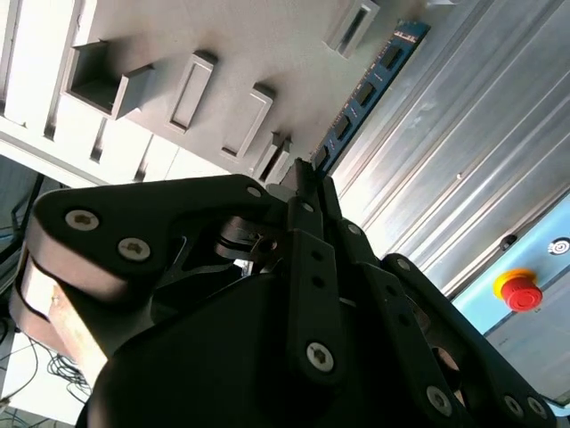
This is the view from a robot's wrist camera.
**Question:** In screen terms, is the red button up or down from the grey holder block at pixel (90, 82)?
**Answer:** Down.

**Question:** Please say whether the red button is narrow enough for gripper fingers that open to 0.05 m.
**Answer:** Yes.

**Question:** Should the grey holder block at pixel (90, 82) be moved right or left so that it lands in the horizontal middle of the photo?
**Answer:** Right.

**Question:** Seen in the photo, is the grey holder block at pixel (90, 82) positioned left or right of the red button?
**Answer:** Left.

